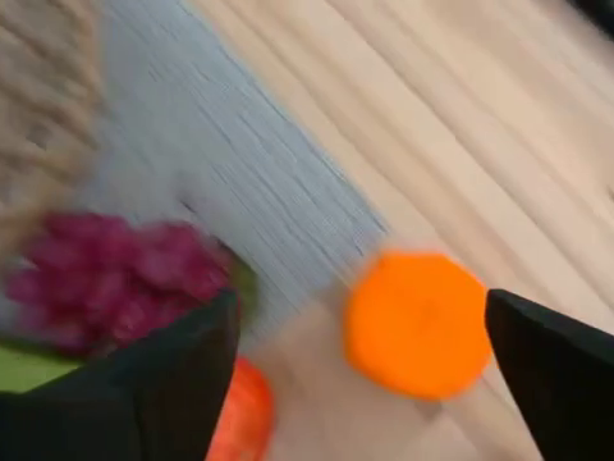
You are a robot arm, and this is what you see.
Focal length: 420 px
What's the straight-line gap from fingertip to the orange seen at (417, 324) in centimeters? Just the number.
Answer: 9.0
